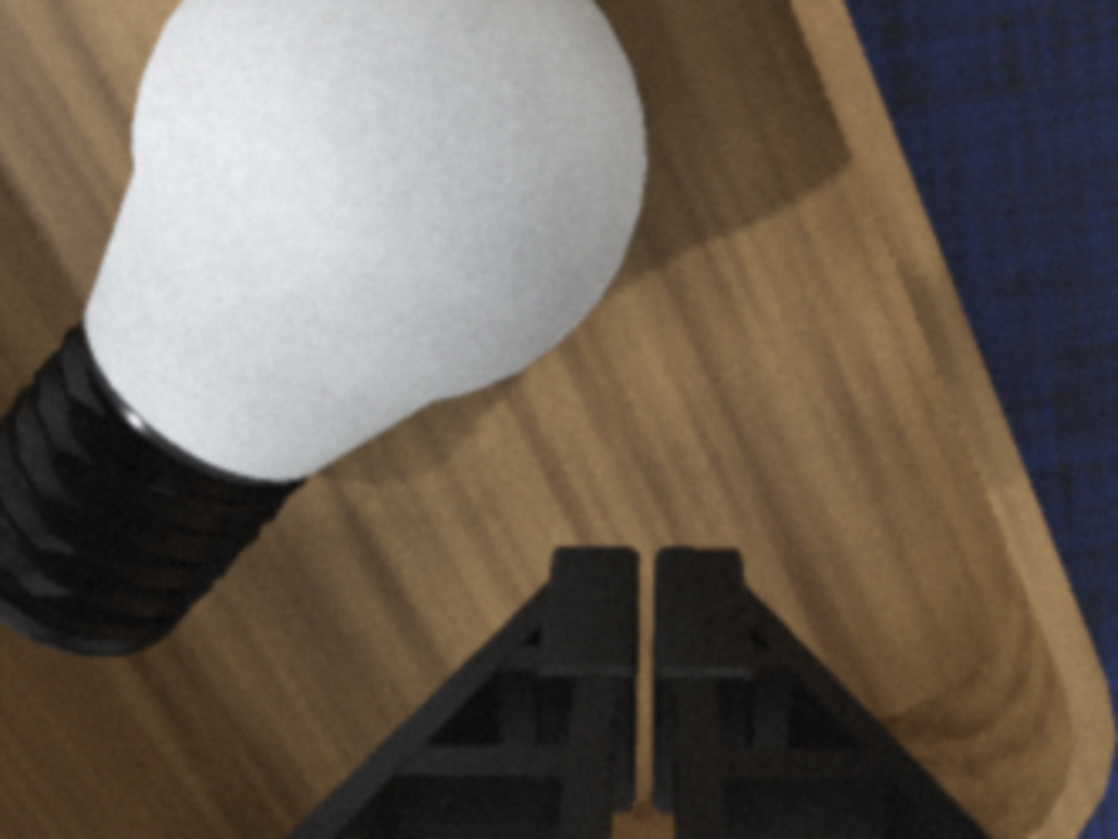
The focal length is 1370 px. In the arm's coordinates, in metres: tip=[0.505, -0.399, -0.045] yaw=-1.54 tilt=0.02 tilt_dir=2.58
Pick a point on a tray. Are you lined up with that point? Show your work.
Tray: pixel (681, 409)
Going straight down, the gripper lands at: (655, 392)
Offset right in the image ≈ 0.003 m
Offset up in the image ≈ -0.002 m
Image right, in the arm's axes = (cos(yaw), sin(yaw)) = (cos(-1.54), sin(-1.54)) = (0.031, -1.000)
Image up, in the arm's axes = (-sin(yaw), cos(yaw)) = (1.000, 0.031)
Move = offset right × image right + offset up × image up = 0.003 × (0.031, -1.000) + (-0.002) × (1.000, 0.031) = (-0.002, -0.003) m
New position = tip + move = (0.505, -0.399) + (-0.002, -0.003) = (0.503, -0.402) m
Length of the move = √((-0.002)² + (-0.003)²) = 0.004 m
Lined up (within 0.02 m)? 0.004 < 0.02, so yes
